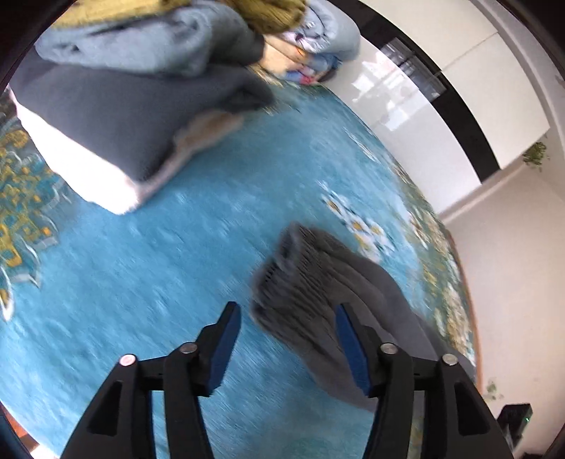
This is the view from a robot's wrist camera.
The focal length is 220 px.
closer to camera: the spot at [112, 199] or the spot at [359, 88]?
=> The spot at [112, 199], I think.
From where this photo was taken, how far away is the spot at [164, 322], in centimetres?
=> Its depth is about 13.6 centimetres.
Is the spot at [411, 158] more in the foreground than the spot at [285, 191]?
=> No.
